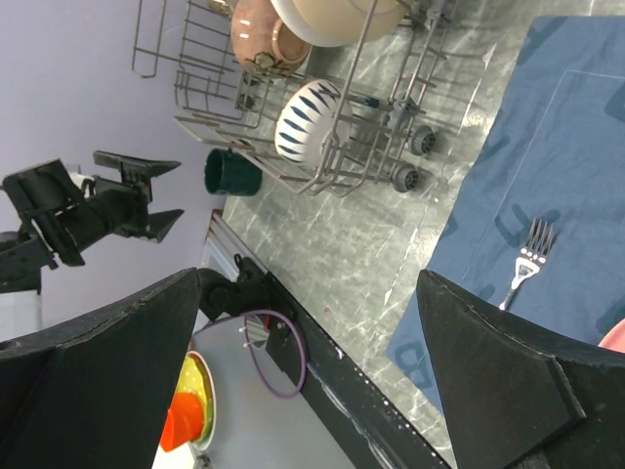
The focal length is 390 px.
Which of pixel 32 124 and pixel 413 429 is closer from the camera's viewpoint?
pixel 413 429

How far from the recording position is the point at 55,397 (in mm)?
71

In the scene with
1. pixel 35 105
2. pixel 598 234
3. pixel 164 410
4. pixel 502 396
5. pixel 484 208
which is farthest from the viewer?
pixel 35 105

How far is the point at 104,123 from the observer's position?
69.9 centimetres

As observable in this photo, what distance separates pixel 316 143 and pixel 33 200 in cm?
34.8

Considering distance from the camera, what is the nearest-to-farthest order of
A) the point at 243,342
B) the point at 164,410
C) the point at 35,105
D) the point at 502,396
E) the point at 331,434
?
the point at 502,396, the point at 164,410, the point at 331,434, the point at 35,105, the point at 243,342

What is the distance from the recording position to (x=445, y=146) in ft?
1.451

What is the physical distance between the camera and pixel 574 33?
34.1 cm

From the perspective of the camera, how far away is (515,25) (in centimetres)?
38.6

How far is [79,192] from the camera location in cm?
49.6

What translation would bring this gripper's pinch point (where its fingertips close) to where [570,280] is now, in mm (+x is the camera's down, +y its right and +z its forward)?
(24, 225, 184)

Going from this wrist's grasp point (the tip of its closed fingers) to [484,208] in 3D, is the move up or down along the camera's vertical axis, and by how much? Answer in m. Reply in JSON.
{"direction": "up", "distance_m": 0.043}

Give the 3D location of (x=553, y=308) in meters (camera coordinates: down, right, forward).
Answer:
(0.069, 0.211, 0.343)

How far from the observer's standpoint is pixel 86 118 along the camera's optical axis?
679mm

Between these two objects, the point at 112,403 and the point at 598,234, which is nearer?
the point at 112,403

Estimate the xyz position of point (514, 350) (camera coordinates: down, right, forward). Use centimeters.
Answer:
(2.3, 3.8, 7.5)

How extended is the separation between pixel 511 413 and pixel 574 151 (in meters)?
0.339

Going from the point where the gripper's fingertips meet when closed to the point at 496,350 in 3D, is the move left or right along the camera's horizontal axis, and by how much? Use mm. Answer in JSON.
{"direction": "right", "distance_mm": 43}

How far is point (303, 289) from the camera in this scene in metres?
0.641

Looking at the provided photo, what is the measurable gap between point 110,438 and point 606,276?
0.363 meters

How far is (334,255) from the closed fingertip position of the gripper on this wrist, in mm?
436

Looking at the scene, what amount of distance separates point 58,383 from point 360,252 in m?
0.481

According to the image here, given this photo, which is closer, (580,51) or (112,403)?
(112,403)

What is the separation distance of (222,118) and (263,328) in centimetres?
43.1

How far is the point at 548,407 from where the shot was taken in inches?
2.47

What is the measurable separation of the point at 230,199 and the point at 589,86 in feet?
2.246

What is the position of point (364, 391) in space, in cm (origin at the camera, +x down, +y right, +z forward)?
(21.7, 6.1, 52.1)
